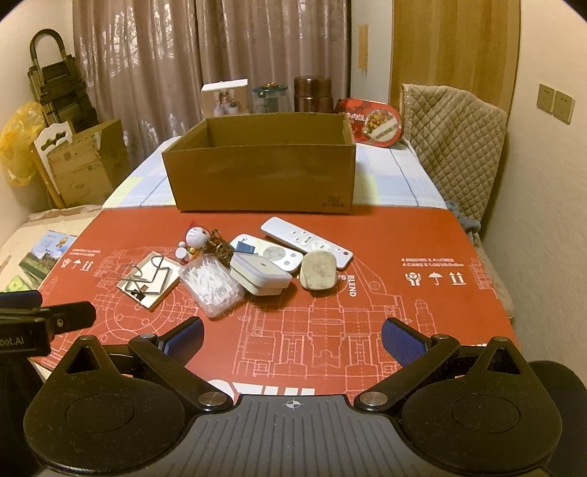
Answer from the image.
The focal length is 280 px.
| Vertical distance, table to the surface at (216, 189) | 49 mm |
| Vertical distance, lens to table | 280 mm |
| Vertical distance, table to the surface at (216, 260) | 27 mm |
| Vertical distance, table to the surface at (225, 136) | 80 mm |
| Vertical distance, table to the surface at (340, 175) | 77 mm |
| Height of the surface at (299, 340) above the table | 0 mm |
